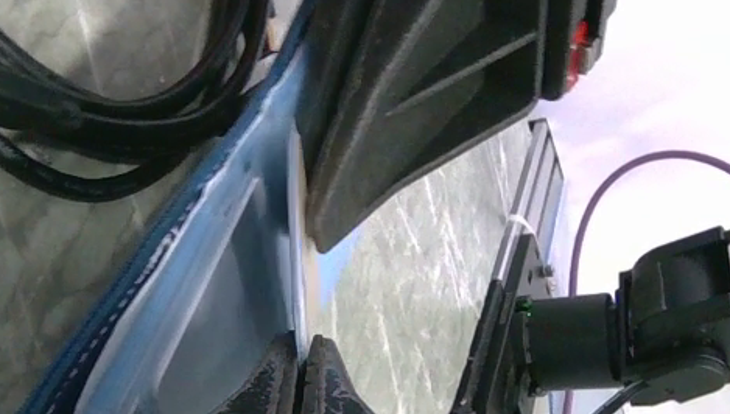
depth of pixel 355,36 - 16.3 cm
sensor-to-pixel 95,196 distance - 16.6 cm
pixel 651,161 depth from viewpoint - 66.7 cm
distance from camera to pixel 699,192 - 67.0 cm
more remote of pixel 200,179 and pixel 685,228 - pixel 685,228
lens-to-pixel 28,374 distance - 14.5 cm
